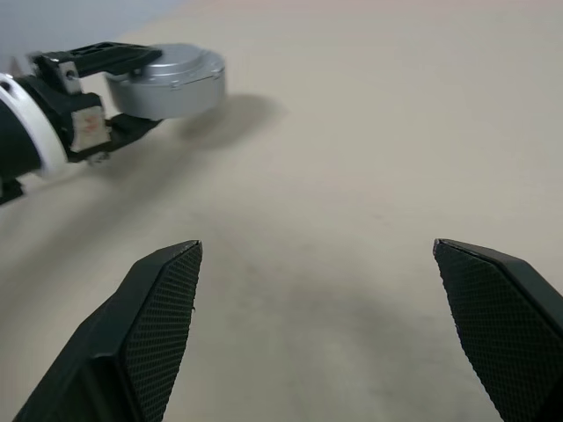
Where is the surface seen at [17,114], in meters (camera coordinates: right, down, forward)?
(-0.158, -0.060, 0.209)

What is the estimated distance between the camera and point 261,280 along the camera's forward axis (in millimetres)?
207

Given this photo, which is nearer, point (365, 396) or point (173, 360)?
point (173, 360)

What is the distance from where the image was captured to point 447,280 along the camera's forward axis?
9.7cm

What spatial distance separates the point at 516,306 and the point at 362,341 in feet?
0.339

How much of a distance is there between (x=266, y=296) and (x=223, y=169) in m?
0.130

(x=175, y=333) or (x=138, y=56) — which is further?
(x=138, y=56)

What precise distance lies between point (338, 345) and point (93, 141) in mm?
216

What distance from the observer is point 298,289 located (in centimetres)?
19.7

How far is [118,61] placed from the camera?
247 mm

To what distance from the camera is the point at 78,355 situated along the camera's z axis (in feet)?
0.186

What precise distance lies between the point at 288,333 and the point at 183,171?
0.176 metres

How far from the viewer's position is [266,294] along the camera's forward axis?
7.83 inches

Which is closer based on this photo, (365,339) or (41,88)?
(365,339)

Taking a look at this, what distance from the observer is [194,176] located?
0.289 m

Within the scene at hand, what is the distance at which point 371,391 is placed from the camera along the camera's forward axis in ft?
0.468

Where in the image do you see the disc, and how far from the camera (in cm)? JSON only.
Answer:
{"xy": [171, 77], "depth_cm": 26.5}

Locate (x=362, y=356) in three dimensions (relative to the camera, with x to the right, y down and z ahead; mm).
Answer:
(38, 64, 156)
